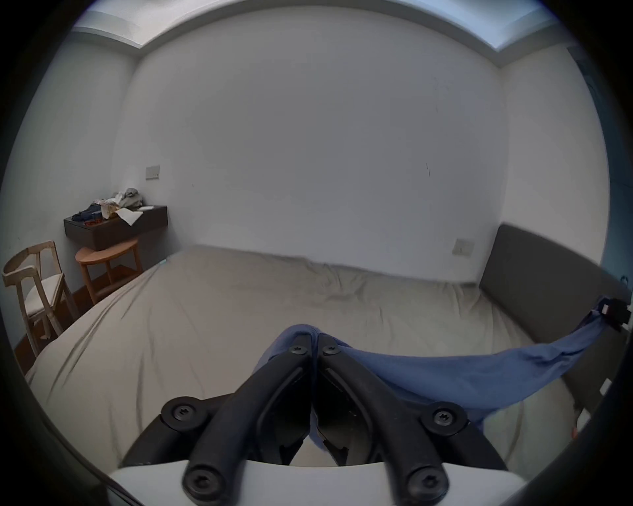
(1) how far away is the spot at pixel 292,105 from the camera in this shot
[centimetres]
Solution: ~80 cm
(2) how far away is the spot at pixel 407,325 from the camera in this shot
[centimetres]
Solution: ~65 cm
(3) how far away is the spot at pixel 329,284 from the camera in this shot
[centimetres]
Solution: ~88 cm
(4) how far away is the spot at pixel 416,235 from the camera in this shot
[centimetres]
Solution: ~99 cm
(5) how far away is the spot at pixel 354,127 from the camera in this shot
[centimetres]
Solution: ~83 cm
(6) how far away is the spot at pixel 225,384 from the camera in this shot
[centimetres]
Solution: ~34 cm
